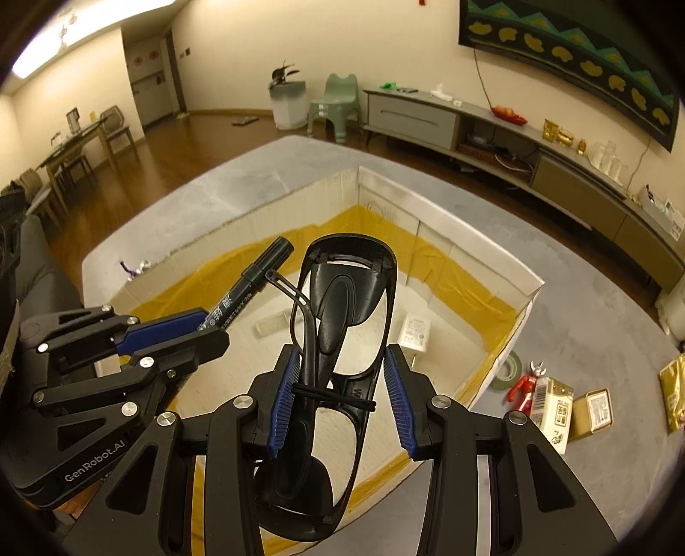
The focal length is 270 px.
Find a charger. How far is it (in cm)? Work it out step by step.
Position in the image: (415, 332)
Edges: (398, 335), (427, 344)
Span in pixels = √((427 - 398)² + (344 - 335)²) = 30 px
Actual span ≈ 2.9 cm
Depth = focal length · actual span / span in pixels = 270 · 2.9 / 30 = 26.1 cm
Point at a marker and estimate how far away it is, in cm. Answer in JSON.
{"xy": [253, 287], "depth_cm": 13.8}
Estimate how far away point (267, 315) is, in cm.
28.5
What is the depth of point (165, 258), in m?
0.183
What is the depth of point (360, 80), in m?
1.546
